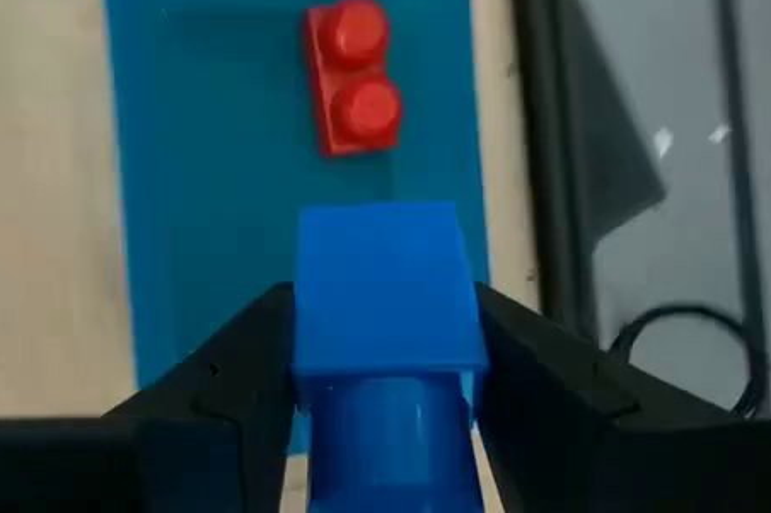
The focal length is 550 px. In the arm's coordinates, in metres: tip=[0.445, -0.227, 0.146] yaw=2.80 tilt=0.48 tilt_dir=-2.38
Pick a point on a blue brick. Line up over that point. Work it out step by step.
Blue brick: pixel (388, 300)
Going straight down, the gripper lands at: (375, 303)
Gap right in the image ≈ -0.005 m (measured in the arm's xy plane; from this camera angle, the point appears right of the landing spot)
Gap up in the image ≈ 0.002 m
Image right, in the arm's axes = (cos(yaw), sin(yaw)) = (cos(2.80), sin(2.80)) = (-0.942, 0.335)
Image up, in the arm's axes = (-sin(yaw), cos(yaw)) = (-0.335, -0.942)
Move = gap right * image right + gap up * image up = -0.005 * (-0.942, 0.335) + 0.002 * (-0.335, -0.942) = (0.004, -0.004) m
Target = tip + move = (0.445, -0.227) + (0.004, -0.004) = (0.449, -0.231) m
Length of the move = sqrt(0.004^2 + (-0.004)^2) = 0.006 m
Lined up already (within 0.02 m)? 0.006 < 0.02, so yes
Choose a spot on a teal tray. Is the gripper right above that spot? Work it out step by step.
Teal tray: pixel (185, 155)
Going straight down, the gripper lands at: (375, 303)
Gap right in the image ≈ -0.040 m
Gap up in the image ≈ 0.049 m
Image right, in the arm's axes = (cos(yaw), sin(yaw)) = (cos(2.80), sin(2.80)) = (-0.942, 0.335)
Image up, in the arm's axes = (-sin(yaw), cos(yaw)) = (-0.335, -0.942)
Move = gap right * image right + gap up * image up = -0.040 * (-0.942, 0.335) + 0.049 * (-0.335, -0.942) = (0.021, -0.060) m
Target = tip + move = (0.445, -0.227) + (0.021, -0.060) = (0.466, -0.287) m
Length of the move = sqrt(0.021^2 + (-0.060)^2) = 0.064 m
Lined up (within 0.02 m)? 0.064 >= 0.02, so no
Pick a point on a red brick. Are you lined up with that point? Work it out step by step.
Red brick: pixel (353, 75)
Going straight down, the gripper lands at: (375, 303)
Gap right in the image ≈ 0.027 m (measured in the arm's xy plane; from this camera angle, the point appears left of the landing spot)
Gap up in the image ≈ 0.082 m
Image right, in the arm's axes = (cos(yaw), sin(yaw)) = (cos(2.80), sin(2.80)) = (-0.942, 0.335)
Image up, in the arm's axes = (-sin(yaw), cos(yaw)) = (-0.335, -0.942)
Move = gap right * image right + gap up * image up = 0.027 * (-0.942, 0.335) + 0.082 * (-0.335, -0.942) = (-0.053, -0.068) m
Target = tip + move = (0.445, -0.227) + (-0.053, -0.068) = (0.392, -0.295) m
Length of the move = sqrt((-0.053)^2 + (-0.068)^2) = 0.086 m
Lined up (within 0.02 m)? 0.086 >= 0.02, so no
